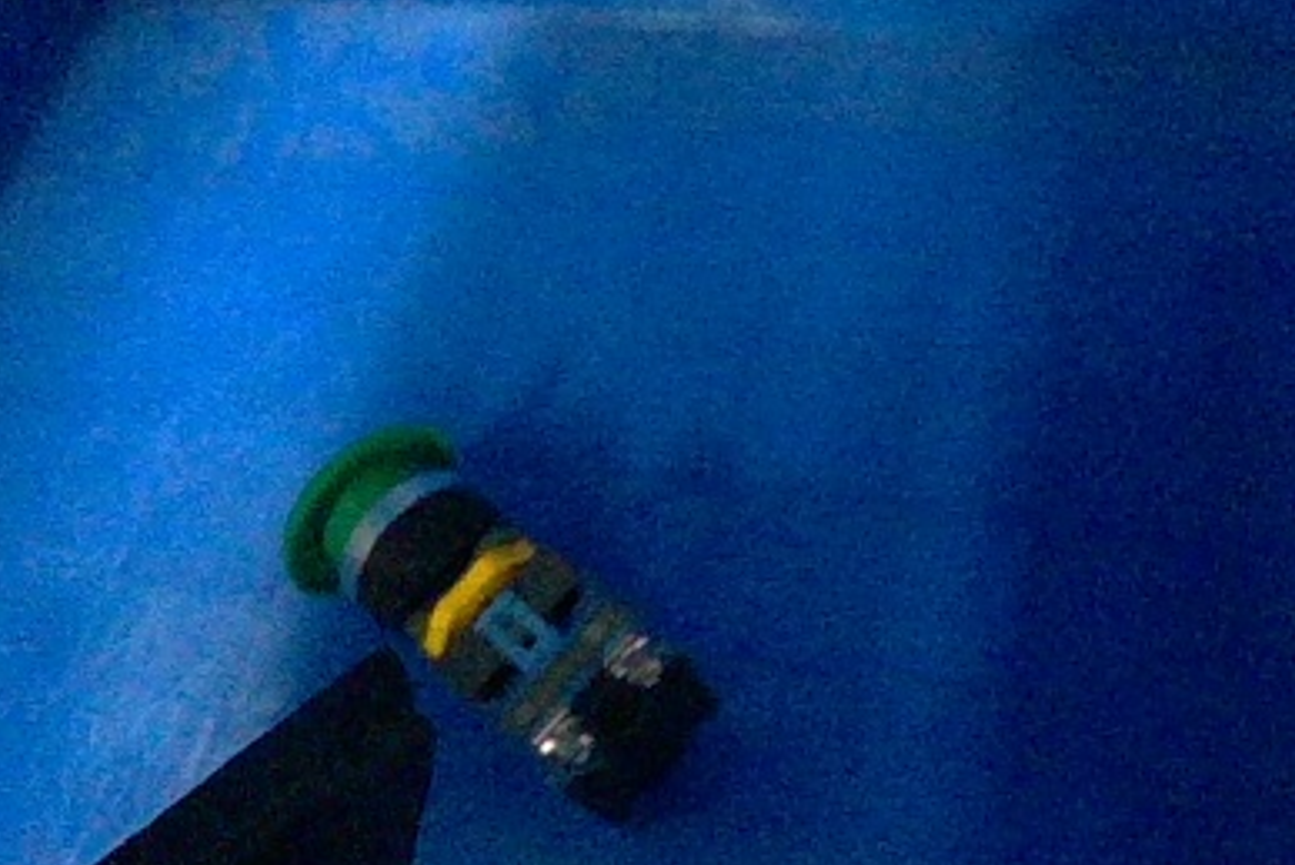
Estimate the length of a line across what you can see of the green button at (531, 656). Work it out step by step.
True size ≈ 8.2 cm
Edges: (323, 470), (662, 773)
Size in the image = √((662 − 323)² + (773 − 470)²) = 455 px
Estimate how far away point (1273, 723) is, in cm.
23.6
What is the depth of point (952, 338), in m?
0.277
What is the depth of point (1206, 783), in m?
0.233
